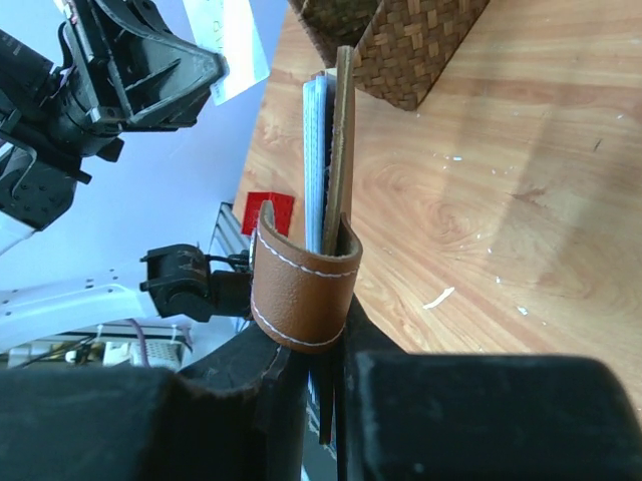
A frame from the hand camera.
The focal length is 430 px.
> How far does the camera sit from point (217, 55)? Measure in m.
Roughly 0.283 m.
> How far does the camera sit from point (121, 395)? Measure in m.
Roughly 0.034 m.
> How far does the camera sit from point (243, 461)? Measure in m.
Roughly 0.050 m.
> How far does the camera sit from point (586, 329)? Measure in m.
Roughly 0.219 m.
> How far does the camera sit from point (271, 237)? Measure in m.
Roughly 0.089 m.
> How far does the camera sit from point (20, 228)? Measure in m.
Roughly 0.416 m.
